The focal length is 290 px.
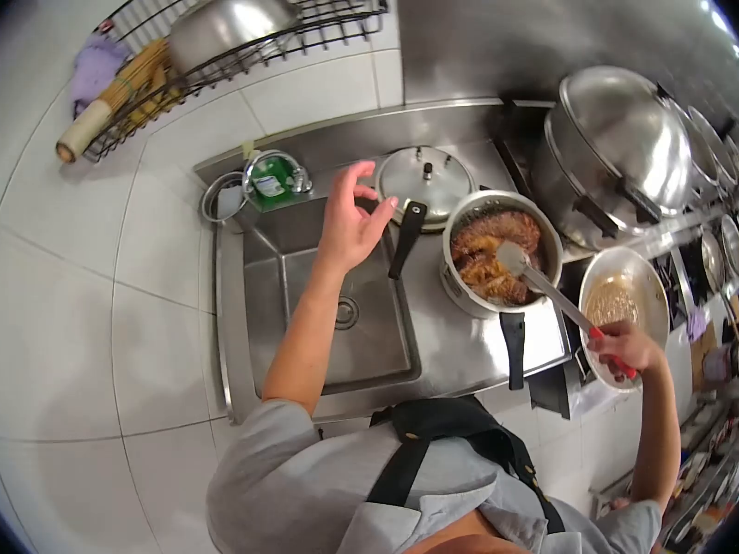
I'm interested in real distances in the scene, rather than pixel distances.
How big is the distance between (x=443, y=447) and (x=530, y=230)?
0.462 metres

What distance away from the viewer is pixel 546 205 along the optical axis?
0.634 metres

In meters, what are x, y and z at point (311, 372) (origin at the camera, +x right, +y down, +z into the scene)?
(-0.077, 0.130, 0.367)

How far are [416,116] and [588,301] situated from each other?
0.740 meters

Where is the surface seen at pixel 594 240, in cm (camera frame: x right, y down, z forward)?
(63.0, -9.8, 61.1)

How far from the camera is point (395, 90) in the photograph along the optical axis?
0.584m

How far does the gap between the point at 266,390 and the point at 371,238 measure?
256 millimetres

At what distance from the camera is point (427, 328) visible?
629mm

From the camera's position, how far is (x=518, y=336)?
1.564ft

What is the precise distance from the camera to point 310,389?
0.373m

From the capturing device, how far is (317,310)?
1.126 ft

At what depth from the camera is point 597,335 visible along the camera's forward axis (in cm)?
30.2

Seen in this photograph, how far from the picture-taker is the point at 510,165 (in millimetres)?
719

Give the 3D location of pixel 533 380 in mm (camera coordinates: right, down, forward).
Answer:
(588, 373, 853)

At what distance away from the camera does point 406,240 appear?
2.227 feet

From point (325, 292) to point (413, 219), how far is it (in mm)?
405
